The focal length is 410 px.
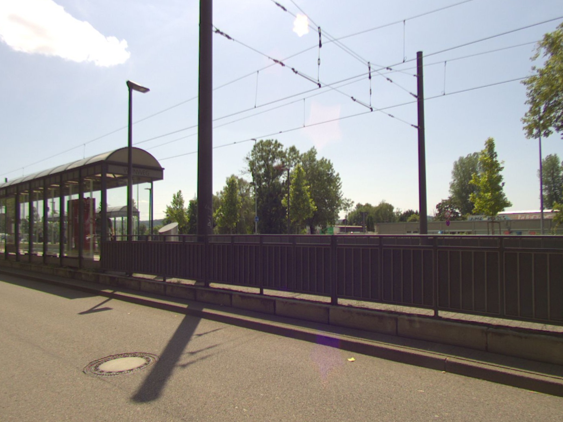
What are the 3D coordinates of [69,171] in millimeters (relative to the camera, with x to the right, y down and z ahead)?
(-6200, -1114, 11821)

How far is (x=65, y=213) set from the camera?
12.0 meters

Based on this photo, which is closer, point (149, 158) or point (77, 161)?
point (149, 158)

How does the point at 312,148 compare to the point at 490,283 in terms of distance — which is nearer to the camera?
the point at 490,283

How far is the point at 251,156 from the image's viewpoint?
6572cm

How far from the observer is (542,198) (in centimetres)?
2729

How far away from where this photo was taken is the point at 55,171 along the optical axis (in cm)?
1284

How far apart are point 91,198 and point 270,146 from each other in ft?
177

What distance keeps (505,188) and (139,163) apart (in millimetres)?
27589

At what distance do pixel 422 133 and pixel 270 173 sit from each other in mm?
48110

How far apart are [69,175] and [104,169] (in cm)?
208

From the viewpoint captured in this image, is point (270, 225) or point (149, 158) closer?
point (149, 158)

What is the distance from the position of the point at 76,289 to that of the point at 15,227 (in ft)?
23.8

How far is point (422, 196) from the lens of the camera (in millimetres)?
17256

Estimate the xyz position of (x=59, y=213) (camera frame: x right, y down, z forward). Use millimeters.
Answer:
(-6730, 57, 12252)

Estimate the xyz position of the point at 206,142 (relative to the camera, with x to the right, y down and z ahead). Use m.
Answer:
(-1.54, -1.36, 8.36)

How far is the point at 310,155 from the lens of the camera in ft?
212

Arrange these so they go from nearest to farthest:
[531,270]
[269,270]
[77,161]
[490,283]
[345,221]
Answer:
[531,270], [490,283], [269,270], [77,161], [345,221]

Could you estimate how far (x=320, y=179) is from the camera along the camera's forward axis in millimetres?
63649

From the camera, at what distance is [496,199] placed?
1206 inches

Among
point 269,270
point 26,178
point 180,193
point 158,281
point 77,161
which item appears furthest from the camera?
point 180,193

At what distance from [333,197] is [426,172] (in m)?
51.5

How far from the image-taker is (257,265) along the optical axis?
663 centimetres
